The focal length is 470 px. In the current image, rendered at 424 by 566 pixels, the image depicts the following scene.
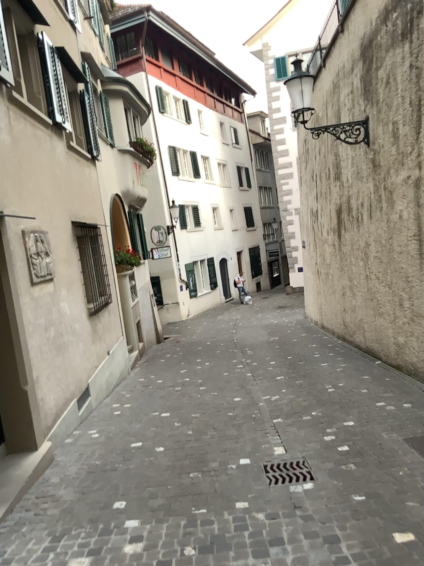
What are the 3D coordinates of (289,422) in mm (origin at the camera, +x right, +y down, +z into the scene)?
(804, 1481, 4941)

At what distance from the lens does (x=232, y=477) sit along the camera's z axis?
3809mm

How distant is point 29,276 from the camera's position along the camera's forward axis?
194 inches

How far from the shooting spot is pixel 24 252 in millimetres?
4859

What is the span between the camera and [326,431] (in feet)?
14.9

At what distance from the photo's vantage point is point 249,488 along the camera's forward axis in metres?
3.57

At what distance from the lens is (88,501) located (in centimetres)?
367

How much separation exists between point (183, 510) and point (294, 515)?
787mm

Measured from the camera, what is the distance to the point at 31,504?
147 inches

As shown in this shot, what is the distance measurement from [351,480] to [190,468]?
4.51ft

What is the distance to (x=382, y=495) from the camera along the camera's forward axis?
3.17 metres

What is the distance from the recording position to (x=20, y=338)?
179 inches

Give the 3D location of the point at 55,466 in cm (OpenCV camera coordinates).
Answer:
(-151, 178, 451)

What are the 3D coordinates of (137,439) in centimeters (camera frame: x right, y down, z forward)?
(-80, 168, 497)
